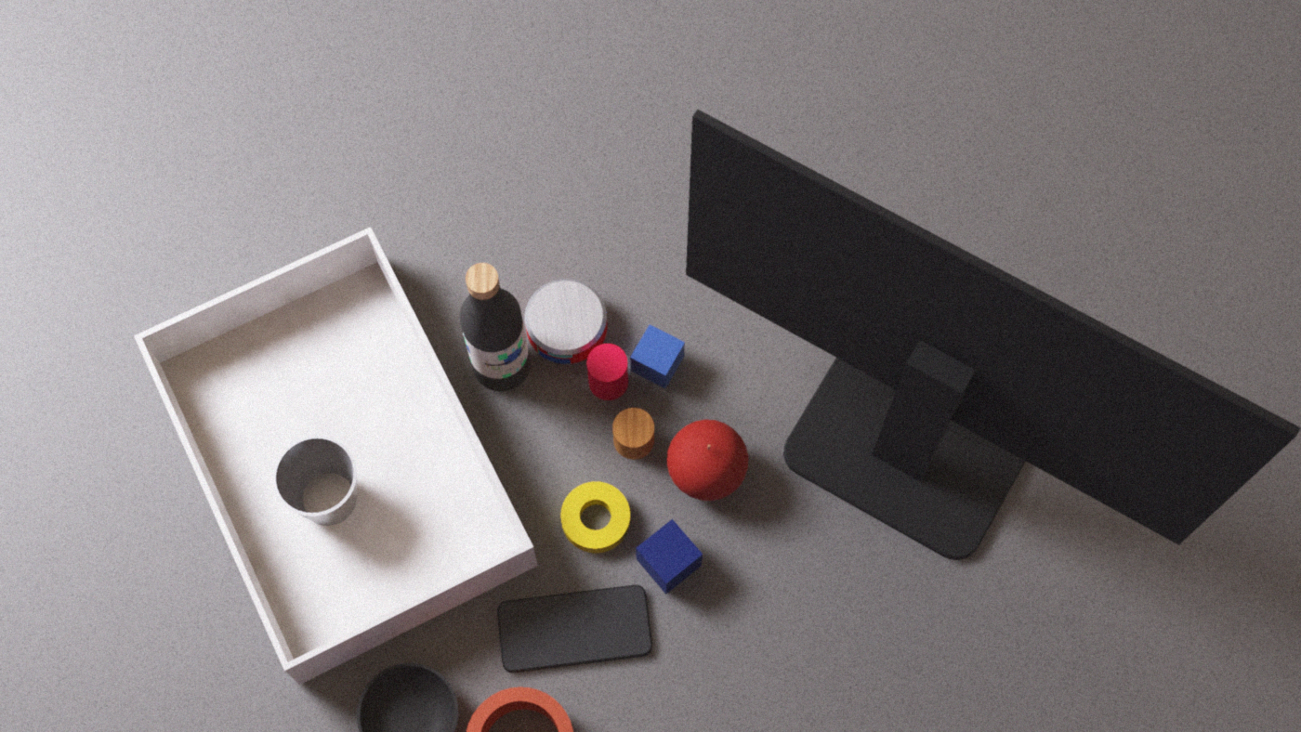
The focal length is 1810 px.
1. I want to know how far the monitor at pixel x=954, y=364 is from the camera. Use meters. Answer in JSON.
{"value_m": 1.58}
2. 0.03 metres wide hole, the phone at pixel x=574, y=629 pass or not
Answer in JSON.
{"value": false}
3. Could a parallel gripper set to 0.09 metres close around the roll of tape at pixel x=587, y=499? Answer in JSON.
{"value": true}
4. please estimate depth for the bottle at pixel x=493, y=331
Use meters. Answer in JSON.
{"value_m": 1.73}
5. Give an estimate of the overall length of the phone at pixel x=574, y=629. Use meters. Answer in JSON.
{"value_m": 0.15}
